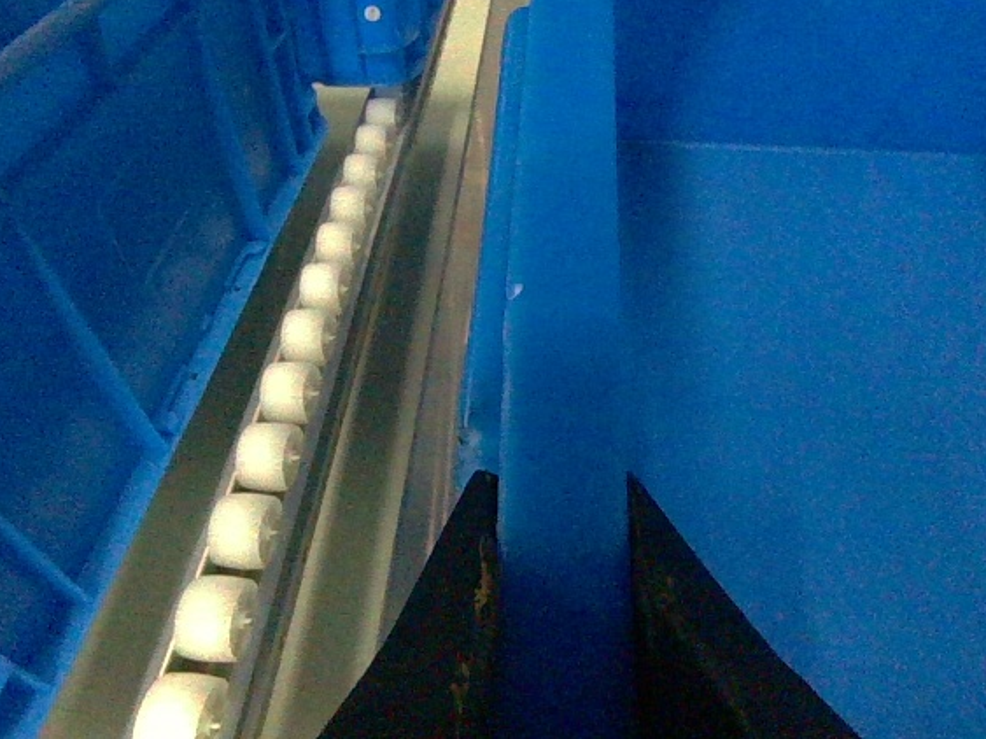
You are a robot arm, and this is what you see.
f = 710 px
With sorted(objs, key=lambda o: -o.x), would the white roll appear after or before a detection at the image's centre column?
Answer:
after
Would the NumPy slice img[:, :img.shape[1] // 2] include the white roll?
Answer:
yes
